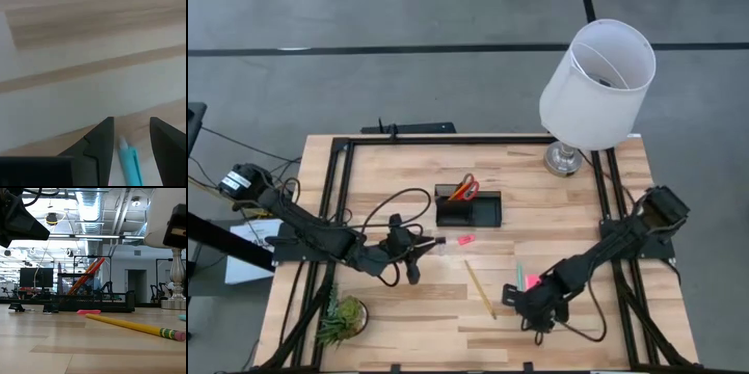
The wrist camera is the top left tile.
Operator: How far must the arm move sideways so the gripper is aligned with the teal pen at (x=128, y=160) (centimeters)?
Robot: About 0.2 cm left, I think.
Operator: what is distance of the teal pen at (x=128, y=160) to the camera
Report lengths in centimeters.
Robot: Around 12.2 cm.
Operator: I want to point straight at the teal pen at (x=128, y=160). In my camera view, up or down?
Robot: Down, toward the teal pen at (x=128, y=160).
